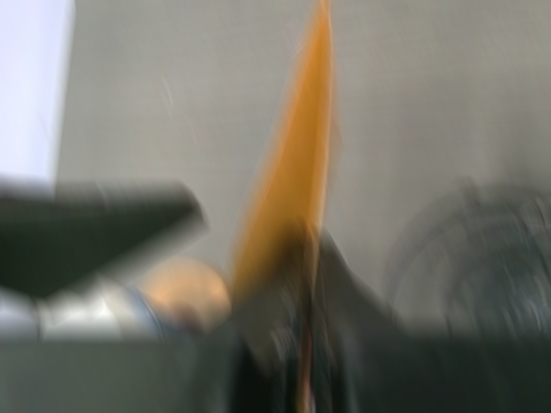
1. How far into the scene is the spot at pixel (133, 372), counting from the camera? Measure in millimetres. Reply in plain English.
In this image, the depth of the spot at pixel (133, 372) is roughly 33 millimeters.
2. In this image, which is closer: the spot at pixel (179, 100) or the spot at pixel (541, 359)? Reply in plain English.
The spot at pixel (179, 100) and the spot at pixel (541, 359) differ in depth, and the closer of them is the spot at pixel (541, 359).
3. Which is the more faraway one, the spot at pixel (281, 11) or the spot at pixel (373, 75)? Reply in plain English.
Of the two, the spot at pixel (281, 11) and the spot at pixel (373, 75), the farther is the spot at pixel (281, 11).
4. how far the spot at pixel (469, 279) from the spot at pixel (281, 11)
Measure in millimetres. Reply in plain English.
The spot at pixel (469, 279) and the spot at pixel (281, 11) are 360 millimeters apart.
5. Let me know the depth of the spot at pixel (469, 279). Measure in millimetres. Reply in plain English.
Relative to the camera, the spot at pixel (469, 279) sits at a depth of 235 millimeters.
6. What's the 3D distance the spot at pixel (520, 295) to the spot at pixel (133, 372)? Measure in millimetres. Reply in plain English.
The distance separating the spot at pixel (520, 295) and the spot at pixel (133, 372) is roughly 251 millimeters.
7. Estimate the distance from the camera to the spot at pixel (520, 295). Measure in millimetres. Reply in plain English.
The depth of the spot at pixel (520, 295) is 245 millimeters.
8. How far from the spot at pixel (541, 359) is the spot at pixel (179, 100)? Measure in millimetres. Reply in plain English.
The distance from the spot at pixel (179, 100) to the spot at pixel (541, 359) is 584 millimeters.
